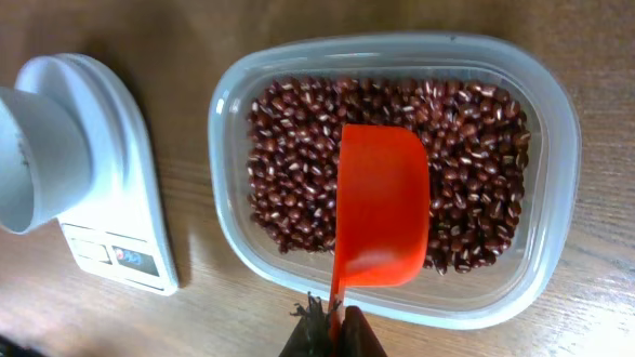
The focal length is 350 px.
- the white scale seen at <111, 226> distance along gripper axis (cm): 22
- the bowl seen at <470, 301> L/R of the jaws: right
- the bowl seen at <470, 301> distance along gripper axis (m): 0.04
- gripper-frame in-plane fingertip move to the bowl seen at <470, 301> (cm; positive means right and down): [6, 3]
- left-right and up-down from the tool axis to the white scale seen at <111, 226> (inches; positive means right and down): [-9, 4]
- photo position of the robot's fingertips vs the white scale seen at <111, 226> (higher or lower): lower
